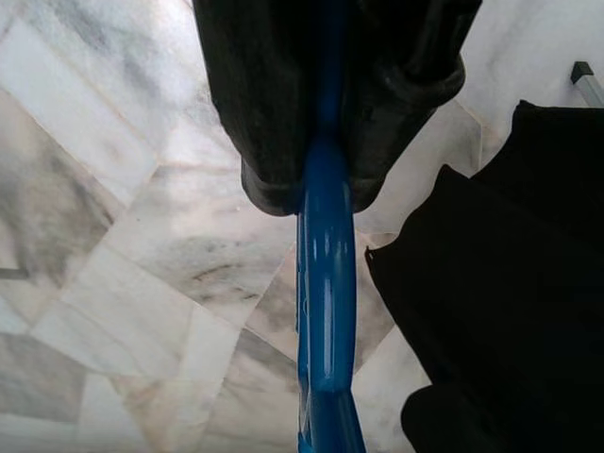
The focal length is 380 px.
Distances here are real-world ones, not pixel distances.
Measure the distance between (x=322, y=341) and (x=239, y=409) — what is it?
93.3 centimetres

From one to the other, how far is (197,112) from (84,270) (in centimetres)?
39.2

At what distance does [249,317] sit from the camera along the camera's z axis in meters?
0.80

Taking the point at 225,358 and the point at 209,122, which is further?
the point at 225,358

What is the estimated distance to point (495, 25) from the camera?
23.57 inches

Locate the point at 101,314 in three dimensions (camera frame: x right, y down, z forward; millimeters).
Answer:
(-421, 182, 779)

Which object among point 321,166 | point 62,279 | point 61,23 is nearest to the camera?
point 321,166

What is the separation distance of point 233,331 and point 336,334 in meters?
0.78

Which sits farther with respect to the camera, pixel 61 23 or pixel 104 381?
pixel 104 381

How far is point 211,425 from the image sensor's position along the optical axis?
0.90 m

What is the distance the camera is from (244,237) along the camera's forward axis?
72.0cm

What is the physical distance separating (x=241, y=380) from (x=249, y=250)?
0.34 meters

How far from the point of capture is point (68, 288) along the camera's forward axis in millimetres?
750

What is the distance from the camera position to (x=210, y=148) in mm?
650

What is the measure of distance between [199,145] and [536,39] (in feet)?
1.93

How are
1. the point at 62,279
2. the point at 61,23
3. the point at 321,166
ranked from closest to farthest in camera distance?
the point at 321,166
the point at 61,23
the point at 62,279

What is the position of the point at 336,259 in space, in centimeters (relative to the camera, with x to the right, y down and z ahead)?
(0.6, 0.5, 6.6)

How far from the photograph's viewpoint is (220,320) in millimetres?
796

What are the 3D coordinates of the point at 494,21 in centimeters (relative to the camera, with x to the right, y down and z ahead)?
(31.0, -33.3, 59.6)

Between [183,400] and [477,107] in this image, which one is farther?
[183,400]

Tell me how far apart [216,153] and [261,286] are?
28.3 centimetres

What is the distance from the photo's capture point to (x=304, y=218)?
0.07 meters

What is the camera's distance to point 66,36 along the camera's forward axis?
0.58 metres
